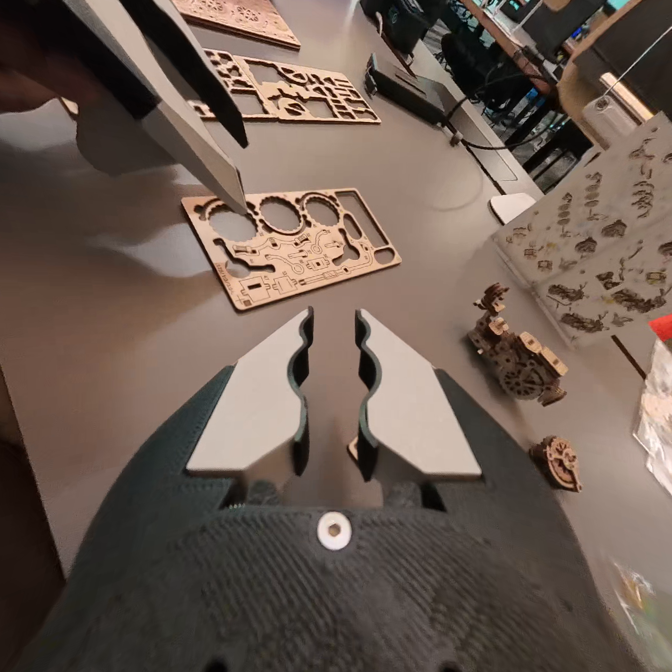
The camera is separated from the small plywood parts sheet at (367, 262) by 9.9 in.
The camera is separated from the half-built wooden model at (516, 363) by 9.3 in.
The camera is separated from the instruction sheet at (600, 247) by 12.1 in.
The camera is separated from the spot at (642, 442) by 12.6 in.
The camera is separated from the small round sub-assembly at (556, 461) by 8.9 in.
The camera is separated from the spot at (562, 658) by 1.5 in.
